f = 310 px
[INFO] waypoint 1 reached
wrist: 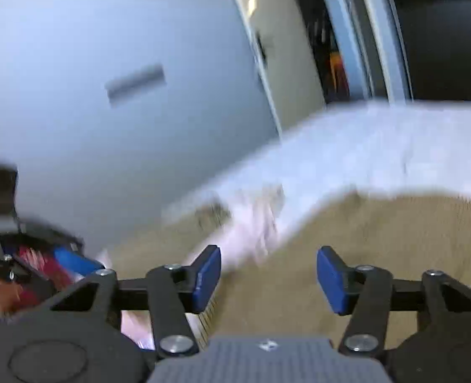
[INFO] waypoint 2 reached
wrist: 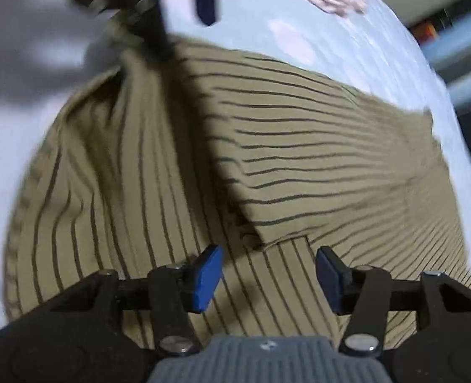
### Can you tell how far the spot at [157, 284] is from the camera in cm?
8 centimeters

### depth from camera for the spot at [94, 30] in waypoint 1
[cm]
156 centimeters

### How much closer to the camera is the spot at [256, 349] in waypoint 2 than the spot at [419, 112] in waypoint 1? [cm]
130 centimeters

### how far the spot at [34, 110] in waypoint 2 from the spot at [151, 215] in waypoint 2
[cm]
8 centimeters

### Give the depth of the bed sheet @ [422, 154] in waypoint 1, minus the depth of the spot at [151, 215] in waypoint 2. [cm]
86 centimeters

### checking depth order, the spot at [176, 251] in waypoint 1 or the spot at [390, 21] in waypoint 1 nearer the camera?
the spot at [176, 251] in waypoint 1

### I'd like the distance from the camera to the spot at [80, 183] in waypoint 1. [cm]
167 centimeters

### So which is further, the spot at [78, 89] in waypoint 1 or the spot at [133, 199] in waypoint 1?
the spot at [133, 199] in waypoint 1

